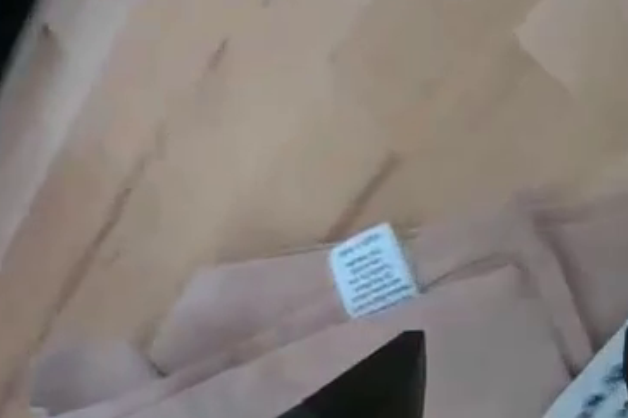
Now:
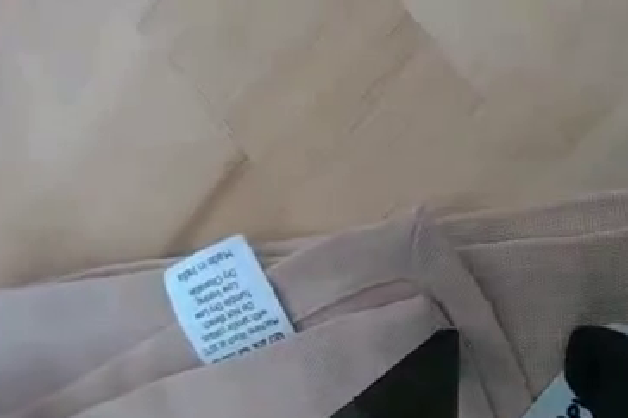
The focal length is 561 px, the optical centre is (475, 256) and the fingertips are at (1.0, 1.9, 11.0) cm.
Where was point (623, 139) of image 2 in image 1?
out of view
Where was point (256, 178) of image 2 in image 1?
[403, 171]
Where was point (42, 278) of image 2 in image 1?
[246, 258]
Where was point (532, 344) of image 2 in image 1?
[596, 300]
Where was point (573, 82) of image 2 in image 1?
out of view
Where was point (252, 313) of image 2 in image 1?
[390, 280]
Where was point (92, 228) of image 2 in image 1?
[283, 212]
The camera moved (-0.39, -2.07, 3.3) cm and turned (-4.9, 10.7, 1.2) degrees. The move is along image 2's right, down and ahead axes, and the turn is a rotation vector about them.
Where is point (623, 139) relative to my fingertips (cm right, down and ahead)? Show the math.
Same point in image 1: out of view, so can't triangulate
Depth by eye ≈ 9.6 cm
Right of the camera = (x − centre x) × depth / focal length = (623 − 475) × 9.6 / 561 = 2.5 cm
Down from the camera = (y − centre y) × depth / focal length = (139 − 256) × 9.6 / 561 = -2.0 cm
From the fingertips = (right, down, depth) − fingertips = (2.5, -2.0, 9.6) − (1.0, 1.9, 11.0) = (1.5, -3.9, -1.4) cm
Between the fingers? no
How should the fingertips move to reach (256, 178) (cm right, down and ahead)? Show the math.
Same point in image 1: (403, 171)
Lens distortion: small
Without the rotation = (403, 171) rotated by (4.9, -10.7, -1.2) degrees = (288, 119)
Disparity in y = 119 − 178 = -59 px
Pixels from centre = 119 − 256 = -137 px
Depth = (focal length × move down − pixels from centre × move ahead) / disparity = (561 × (-2.07) − (-137) × 3.3) / (-59) = (-1161.27 − (-452.1)) / (-59) = -709.17 / (-59) = 12.0 cm
Right of the camera = (x − centre x) × depth / focal length = (256 − 475) × 12.0 / 561 = -4.7 cm
Down from the camera = (y − centre y) × depth / focal length = (178 − 256) × 12.0 / 561 = -1.7 cm
From the fingertips = (right, down, depth) − fingertips = (-4.7, -1.7, 12.0) − (1.0, 1.9, 11.0) = (-5.7, -3.6, 1.0) cm
Between the fingers? no
